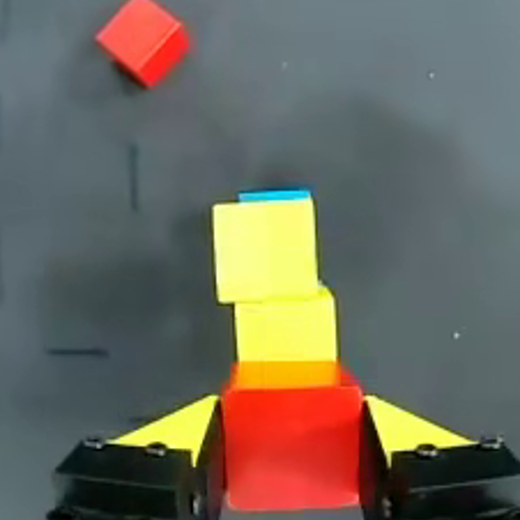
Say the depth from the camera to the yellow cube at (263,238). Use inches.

Depth: 5.7 in.

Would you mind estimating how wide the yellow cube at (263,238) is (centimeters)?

I'd say 3.0 cm.

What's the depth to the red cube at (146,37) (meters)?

I'd say 0.207 m.

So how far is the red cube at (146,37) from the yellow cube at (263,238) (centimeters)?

~12.4 cm

